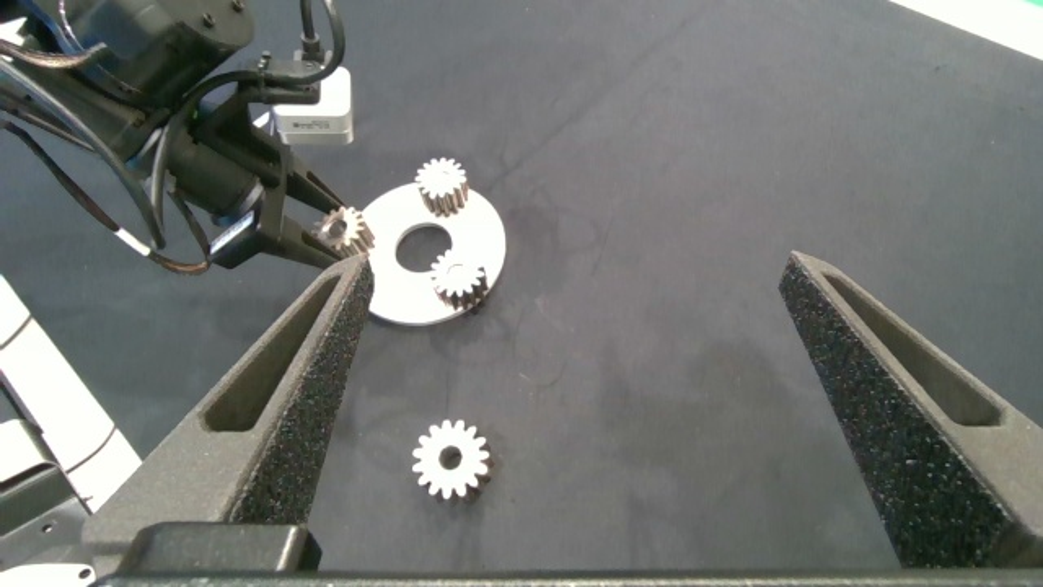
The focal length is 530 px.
The width of the small silver short-toothed smaller gear at x=440, y=176 is 3.9 cm.
The camera sees the small silver short-toothed smaller gear at x=440, y=176 at a depth of 44.7 cm.
